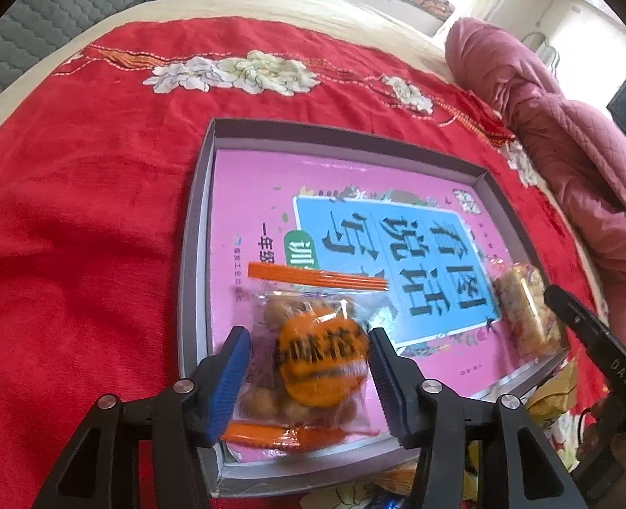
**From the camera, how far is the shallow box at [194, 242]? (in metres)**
0.132

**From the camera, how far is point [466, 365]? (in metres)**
0.159

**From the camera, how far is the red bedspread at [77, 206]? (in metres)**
0.119

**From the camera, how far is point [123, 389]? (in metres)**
0.099

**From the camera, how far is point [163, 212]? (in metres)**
0.148

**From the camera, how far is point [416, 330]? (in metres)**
0.162

